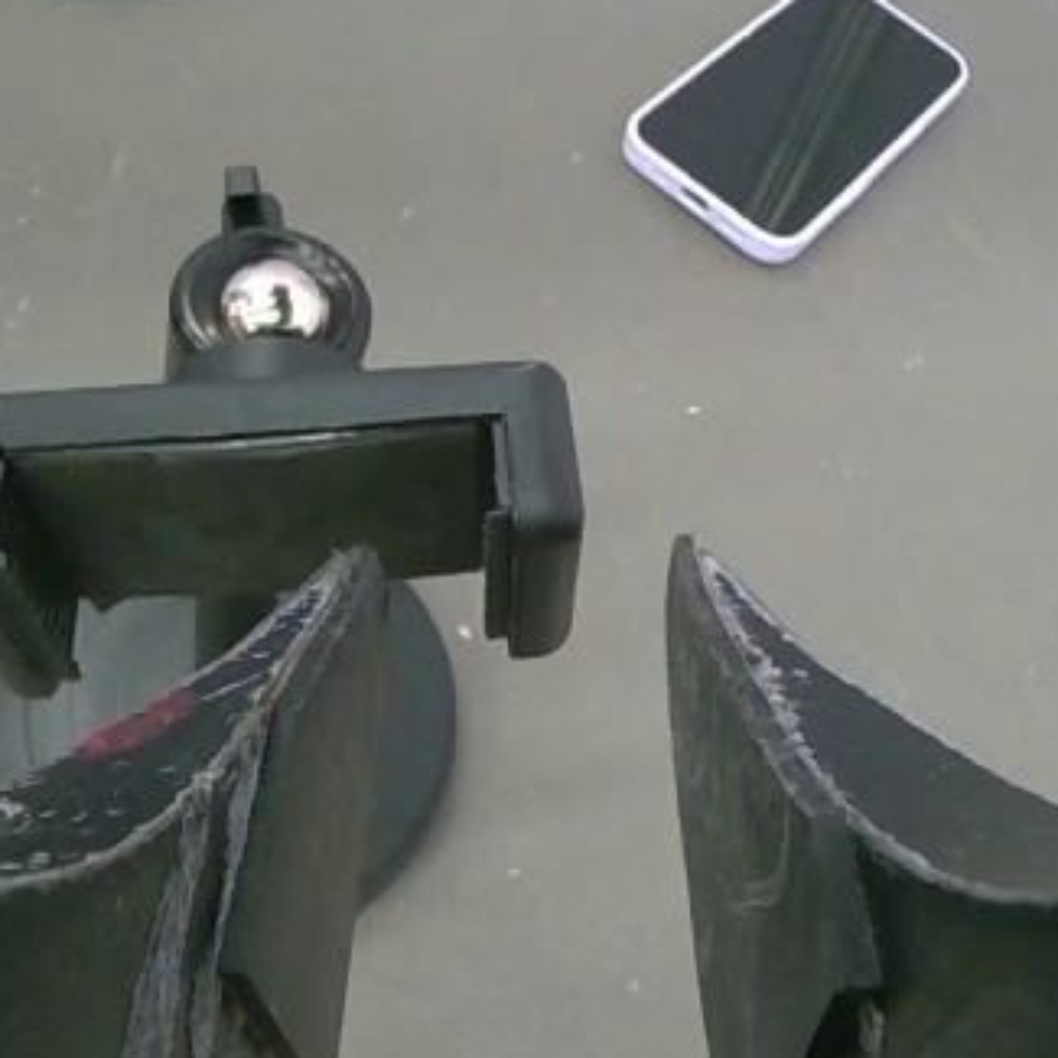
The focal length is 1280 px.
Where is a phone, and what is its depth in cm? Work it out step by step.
Pixel: (789, 122)
Opposite edges: (726, 40), (868, 183)
Span in pixels = √((868 − 726)² + (183 − 40)²) = 202 px
Real span ≈ 7.8 cm
Depth = focal length × real span / span in pixels = 1280 × 7.8 / 202 = 49.4 cm
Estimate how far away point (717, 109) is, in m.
0.460
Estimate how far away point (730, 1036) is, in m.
0.099
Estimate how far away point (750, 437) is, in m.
0.399
